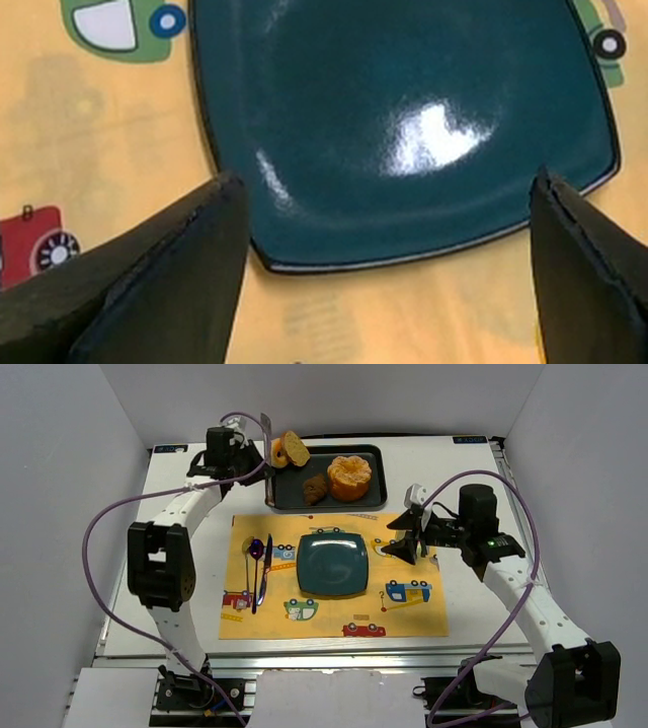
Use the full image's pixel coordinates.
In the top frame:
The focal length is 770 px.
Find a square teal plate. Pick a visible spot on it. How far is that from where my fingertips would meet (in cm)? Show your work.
Where the fingertips would meet: pixel (388, 192), depth ≈ 14.9 cm
Square teal plate: pixel (392, 77), depth ≈ 36.2 cm
Forward = object depth - fingertip depth = 36.2 - 14.9 = 21.3 cm
Right of the fingertips ≈ -0.7 cm
Down from the fingertips ≈ -3.1 cm
Distance = √(forward² + right² + down²) = √(21.3² + (-0.7)² + (-3.1)²) = 21.5 cm
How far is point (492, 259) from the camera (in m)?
0.351
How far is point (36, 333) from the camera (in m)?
0.073
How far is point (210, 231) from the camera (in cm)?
12.3
